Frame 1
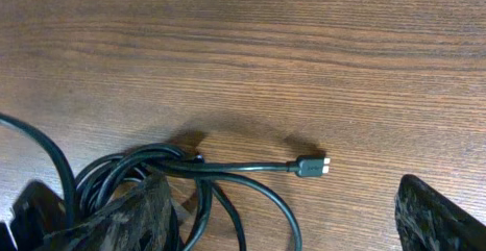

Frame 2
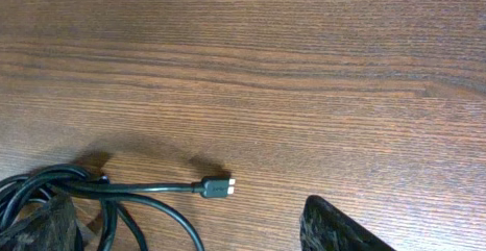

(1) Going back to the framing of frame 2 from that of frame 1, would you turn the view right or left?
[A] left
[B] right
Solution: B
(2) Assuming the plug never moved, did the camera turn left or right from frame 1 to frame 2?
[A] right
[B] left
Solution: A
